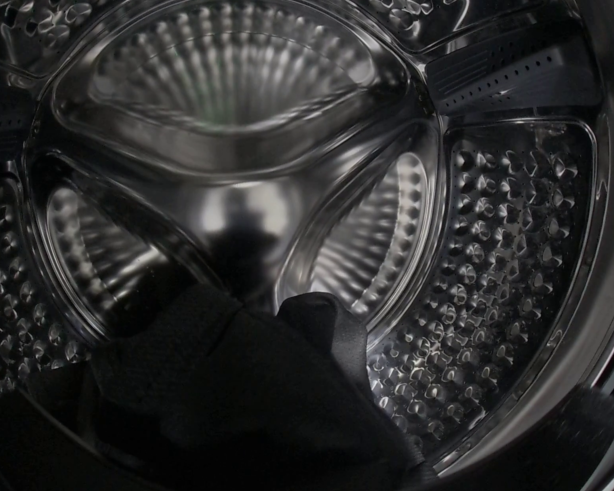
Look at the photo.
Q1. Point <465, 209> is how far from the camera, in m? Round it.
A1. Close to 0.22 meters.

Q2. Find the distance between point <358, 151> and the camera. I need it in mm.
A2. That's 177 millimeters.

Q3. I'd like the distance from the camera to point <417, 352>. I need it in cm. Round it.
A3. The camera is 24 centimeters from point <417, 352>.

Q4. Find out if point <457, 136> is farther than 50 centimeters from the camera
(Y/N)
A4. N.

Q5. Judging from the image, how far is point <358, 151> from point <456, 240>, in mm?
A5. It's about 182 millimeters.

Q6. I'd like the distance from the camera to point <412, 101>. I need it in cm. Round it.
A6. Point <412, 101> sits about 19 centimeters away.

